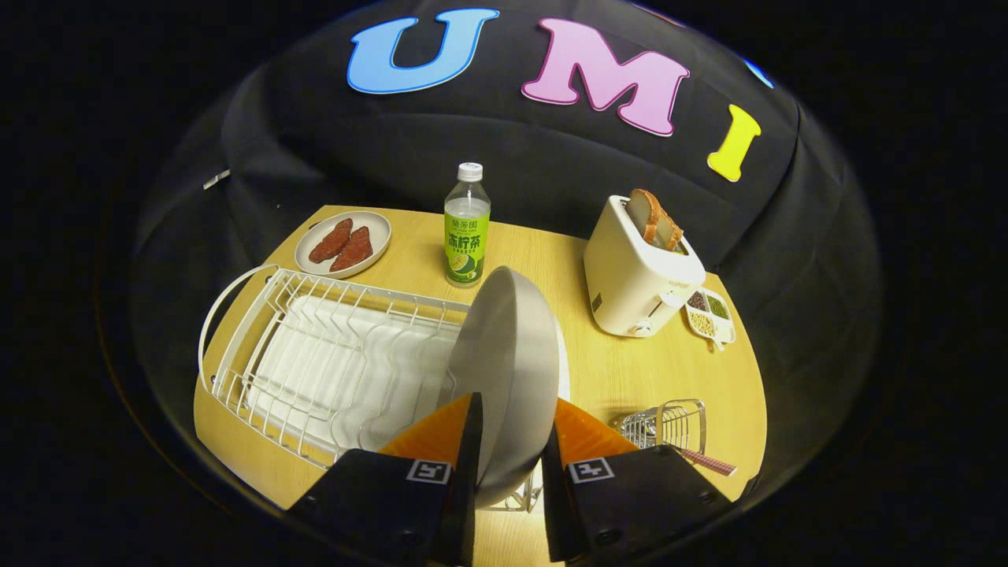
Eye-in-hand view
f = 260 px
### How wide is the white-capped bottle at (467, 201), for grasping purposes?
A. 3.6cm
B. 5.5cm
B

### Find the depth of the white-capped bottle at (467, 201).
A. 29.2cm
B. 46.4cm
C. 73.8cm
A

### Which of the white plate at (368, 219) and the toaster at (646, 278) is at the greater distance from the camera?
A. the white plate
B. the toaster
A

